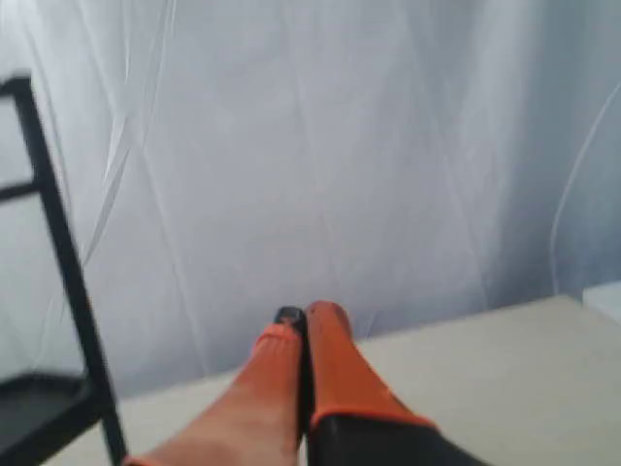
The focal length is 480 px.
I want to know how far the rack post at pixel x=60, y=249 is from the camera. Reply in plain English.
As far as I can tell, the rack post at pixel x=60, y=249 is 32.5 cm from the camera.

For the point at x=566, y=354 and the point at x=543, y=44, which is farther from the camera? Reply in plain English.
Between the point at x=566, y=354 and the point at x=543, y=44, the more distant from the lens is the point at x=543, y=44.

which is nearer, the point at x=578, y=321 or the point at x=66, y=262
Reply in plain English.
In the comparison between the point at x=578, y=321 and the point at x=66, y=262, the closer to the camera is the point at x=66, y=262.

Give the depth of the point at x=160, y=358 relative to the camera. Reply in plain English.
From the viewpoint of this photo, the point at x=160, y=358 is 78.9 cm away.

